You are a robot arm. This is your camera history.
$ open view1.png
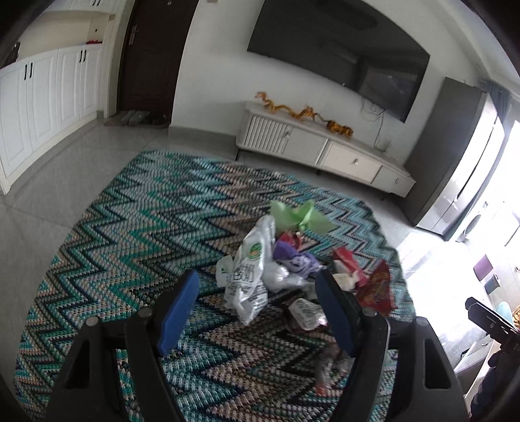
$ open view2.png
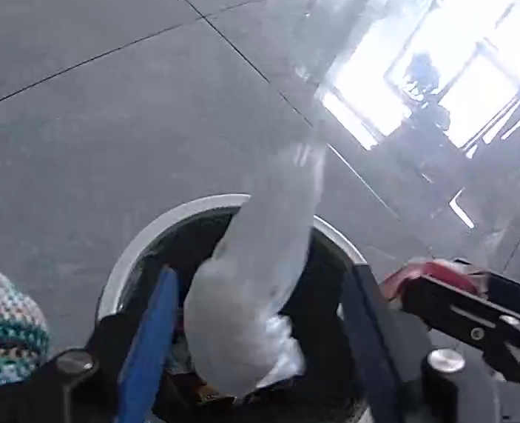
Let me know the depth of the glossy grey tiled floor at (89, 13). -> around 810 mm
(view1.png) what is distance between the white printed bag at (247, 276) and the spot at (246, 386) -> around 120 mm
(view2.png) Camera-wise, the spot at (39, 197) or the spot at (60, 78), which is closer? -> the spot at (39, 197)
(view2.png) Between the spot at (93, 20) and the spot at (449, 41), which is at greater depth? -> the spot at (449, 41)
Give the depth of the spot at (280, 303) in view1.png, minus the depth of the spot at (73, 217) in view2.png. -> -395 mm
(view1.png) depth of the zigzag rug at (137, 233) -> around 240 mm
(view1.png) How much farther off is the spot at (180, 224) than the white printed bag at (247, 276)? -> around 77 mm
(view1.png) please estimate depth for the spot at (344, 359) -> around 182 mm
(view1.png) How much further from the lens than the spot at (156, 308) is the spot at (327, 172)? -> around 1721 mm
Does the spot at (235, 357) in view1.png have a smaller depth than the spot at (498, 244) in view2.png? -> yes
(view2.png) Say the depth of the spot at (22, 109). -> around 672 mm
